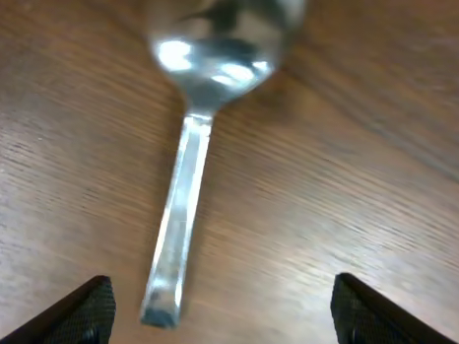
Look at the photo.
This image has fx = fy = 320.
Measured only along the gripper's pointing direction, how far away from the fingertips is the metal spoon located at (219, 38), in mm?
27 mm.
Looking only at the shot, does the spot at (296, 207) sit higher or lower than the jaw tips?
Higher.
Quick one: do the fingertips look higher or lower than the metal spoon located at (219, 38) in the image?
Lower.
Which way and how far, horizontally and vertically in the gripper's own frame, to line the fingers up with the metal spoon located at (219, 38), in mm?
Left by 1 mm / up by 68 mm.
